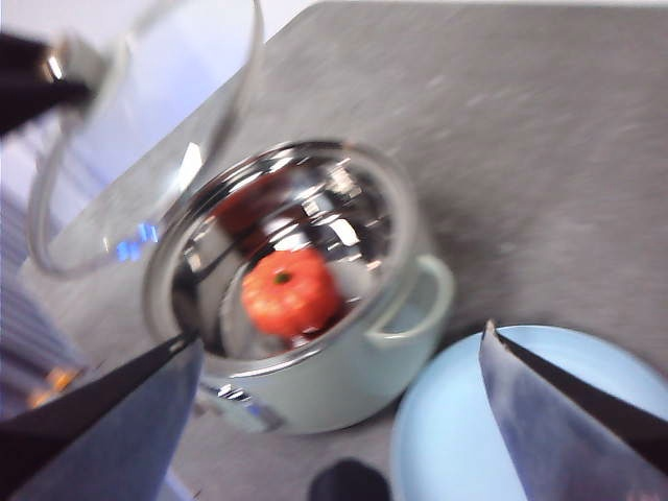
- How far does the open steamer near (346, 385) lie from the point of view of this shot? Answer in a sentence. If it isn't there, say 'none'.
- From the viewpoint of this photo, the open steamer near (346, 385) is 33.2 centimeters away.
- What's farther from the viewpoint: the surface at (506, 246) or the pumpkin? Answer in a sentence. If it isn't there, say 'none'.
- Of the pair the surface at (506, 246) and the pumpkin, the one farther out is the surface at (506, 246).
